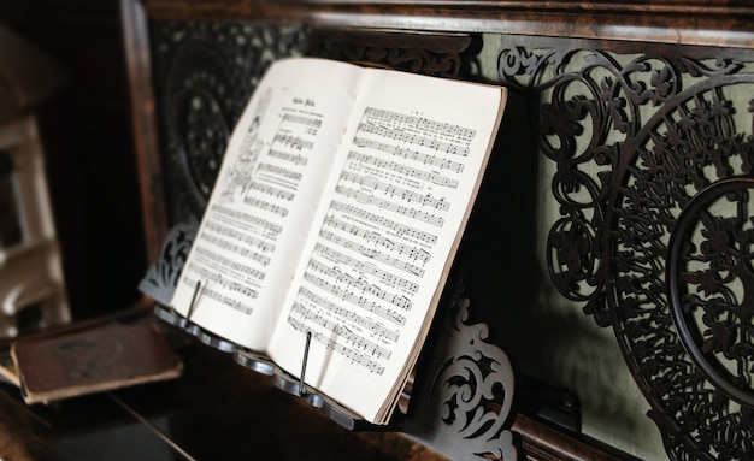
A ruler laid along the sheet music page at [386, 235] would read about 11.3 in.
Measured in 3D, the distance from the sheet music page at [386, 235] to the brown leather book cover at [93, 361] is 15.0 in.
